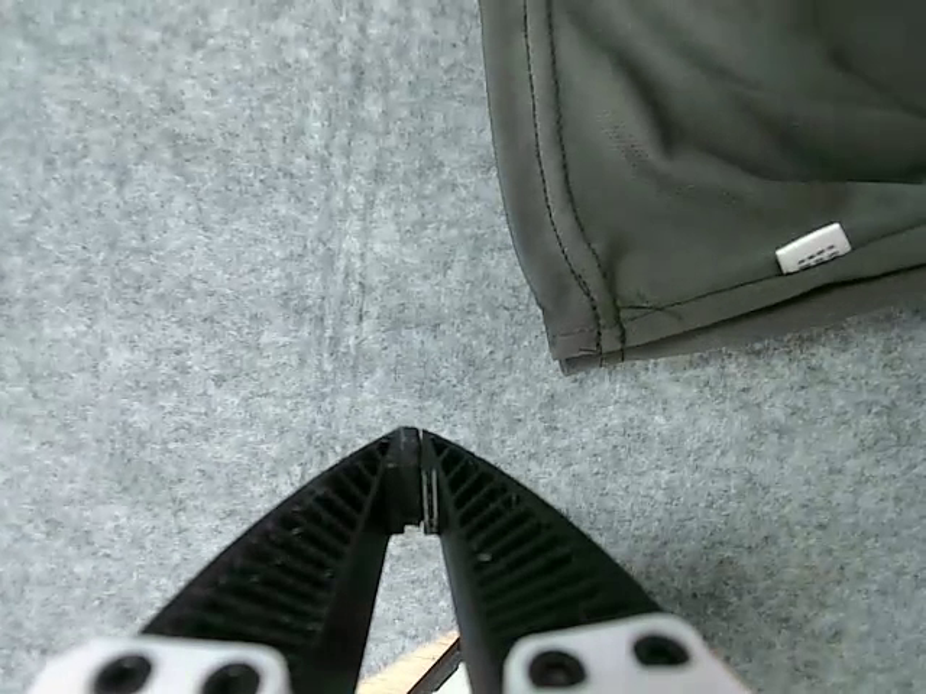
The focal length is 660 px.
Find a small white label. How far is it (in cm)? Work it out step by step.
Location: (810, 250)
Opposite edges: (779, 262), (846, 236)
Apparent size = √((846 − 779)² + (262 − 236)²) = 72 px
Actual size ≈ 2.0 cm
Distance from the camera = focal length × actual size ÷ apparent size = 660 × 2.0 ÷ 72 = 18.3 cm
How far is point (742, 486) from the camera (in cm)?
21.0
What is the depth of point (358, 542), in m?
0.100
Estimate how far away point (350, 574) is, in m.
0.096
